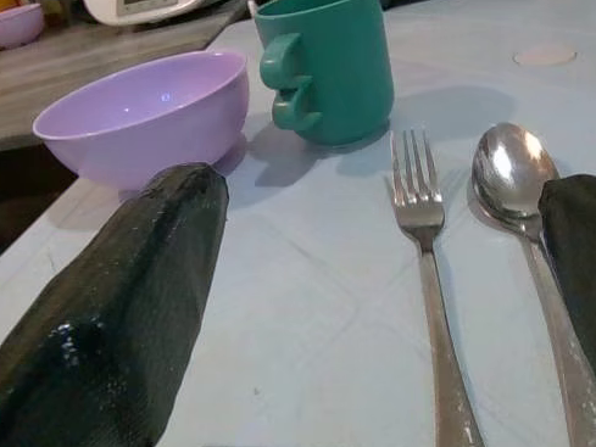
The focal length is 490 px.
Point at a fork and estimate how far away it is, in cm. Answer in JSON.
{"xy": [418, 205], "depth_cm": 24.2}
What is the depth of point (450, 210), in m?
0.246
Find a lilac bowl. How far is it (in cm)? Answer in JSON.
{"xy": [139, 135], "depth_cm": 27.2}
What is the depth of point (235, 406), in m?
0.175
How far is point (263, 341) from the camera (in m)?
0.198
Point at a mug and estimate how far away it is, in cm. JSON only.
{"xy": [326, 59], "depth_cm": 28.2}
